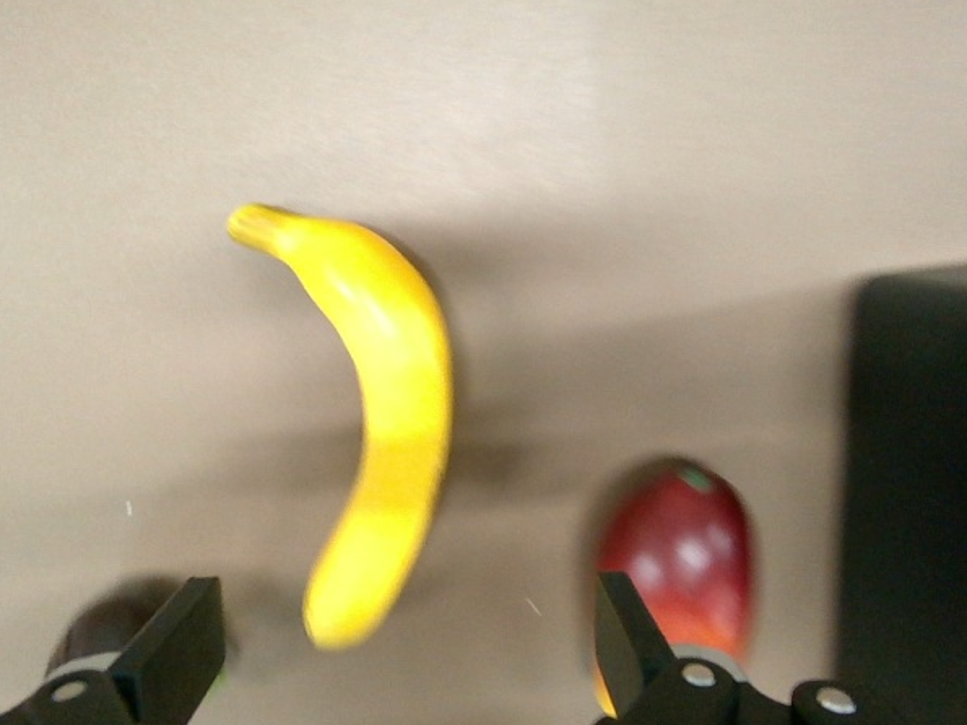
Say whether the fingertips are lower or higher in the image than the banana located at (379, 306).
lower
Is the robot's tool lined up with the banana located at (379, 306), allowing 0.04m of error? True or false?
false
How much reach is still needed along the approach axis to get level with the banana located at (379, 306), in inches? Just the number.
2.9
